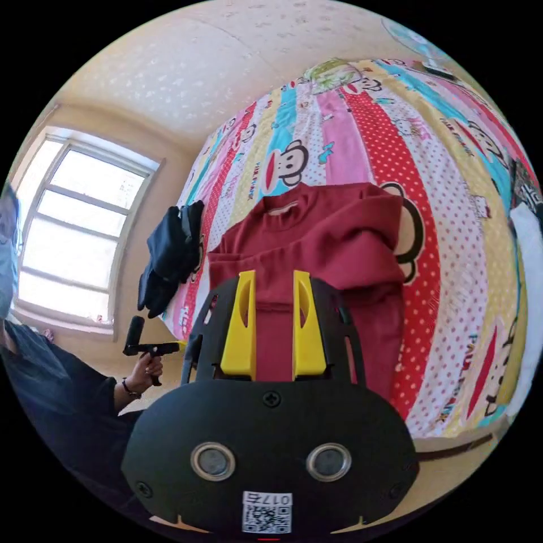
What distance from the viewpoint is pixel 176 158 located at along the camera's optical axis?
4.192ft

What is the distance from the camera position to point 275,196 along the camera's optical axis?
0.396 metres

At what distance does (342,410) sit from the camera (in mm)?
40

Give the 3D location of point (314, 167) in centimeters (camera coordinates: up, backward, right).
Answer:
(28.7, -35.3, 12.0)

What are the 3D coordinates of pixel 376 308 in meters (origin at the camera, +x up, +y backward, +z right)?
(-0.048, -0.212, 0.165)

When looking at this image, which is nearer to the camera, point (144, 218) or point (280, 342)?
point (280, 342)

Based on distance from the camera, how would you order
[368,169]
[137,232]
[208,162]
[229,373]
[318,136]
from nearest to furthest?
[229,373], [368,169], [318,136], [208,162], [137,232]

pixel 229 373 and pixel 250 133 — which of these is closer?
pixel 229 373

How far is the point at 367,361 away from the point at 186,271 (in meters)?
0.671

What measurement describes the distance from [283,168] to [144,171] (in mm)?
1794

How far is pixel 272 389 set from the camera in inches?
1.88

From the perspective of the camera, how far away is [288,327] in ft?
0.990

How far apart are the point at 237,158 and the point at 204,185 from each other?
27.4cm

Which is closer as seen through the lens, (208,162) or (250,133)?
(250,133)

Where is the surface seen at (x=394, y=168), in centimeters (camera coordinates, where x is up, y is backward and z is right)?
(22.4, -22.0, 25.8)

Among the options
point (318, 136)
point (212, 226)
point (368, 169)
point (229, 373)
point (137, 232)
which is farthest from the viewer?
point (137, 232)

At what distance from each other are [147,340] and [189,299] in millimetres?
1313

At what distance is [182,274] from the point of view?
626 mm

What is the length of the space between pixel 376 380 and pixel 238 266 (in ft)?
1.183

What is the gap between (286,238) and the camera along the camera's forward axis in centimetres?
35.9

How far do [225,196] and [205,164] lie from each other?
604mm

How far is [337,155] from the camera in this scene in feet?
1.024

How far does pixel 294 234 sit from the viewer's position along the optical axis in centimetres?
34.8
